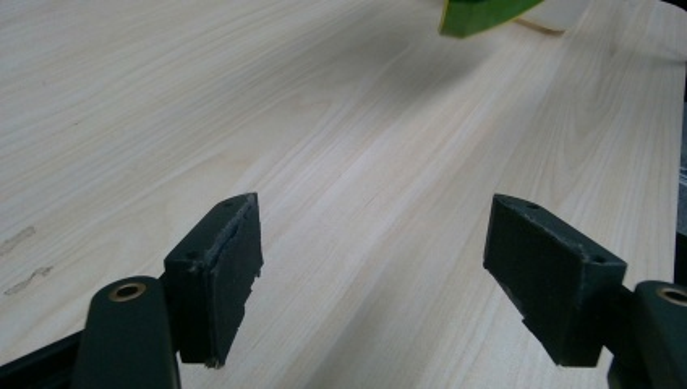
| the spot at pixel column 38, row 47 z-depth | 26.5 cm |
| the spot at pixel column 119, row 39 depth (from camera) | 28.2 cm |
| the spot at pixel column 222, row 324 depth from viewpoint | 7.4 cm |
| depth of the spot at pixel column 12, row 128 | 21.5 cm |
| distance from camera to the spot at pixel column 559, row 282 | 7.4 cm |
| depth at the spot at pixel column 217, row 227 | 8.1 cm |
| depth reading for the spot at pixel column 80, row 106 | 23.3 cm |
